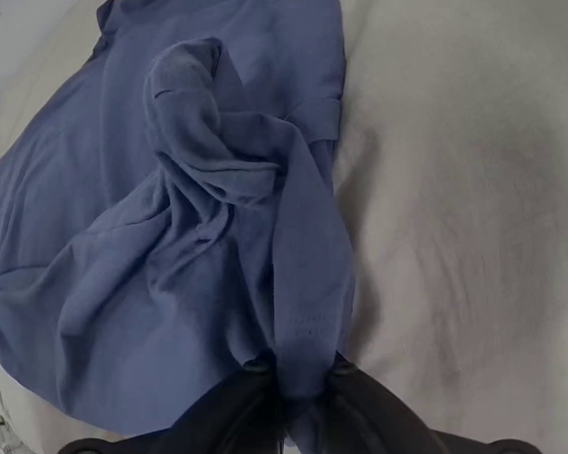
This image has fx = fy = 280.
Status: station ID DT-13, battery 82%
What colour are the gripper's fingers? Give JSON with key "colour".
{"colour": "black"}

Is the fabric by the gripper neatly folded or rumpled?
rumpled

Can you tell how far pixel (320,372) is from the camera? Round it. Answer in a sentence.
Measured from the camera, pixel (320,372) is 3 inches away.

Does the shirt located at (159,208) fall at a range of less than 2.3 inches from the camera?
no

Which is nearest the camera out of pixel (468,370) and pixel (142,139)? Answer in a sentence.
For pixel (468,370) versus pixel (142,139), closer to the camera is pixel (468,370).

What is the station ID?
DT-13

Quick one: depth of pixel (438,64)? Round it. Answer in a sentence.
The image puts pixel (438,64) at a depth of 4 inches.

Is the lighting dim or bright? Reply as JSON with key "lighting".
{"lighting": "dim"}

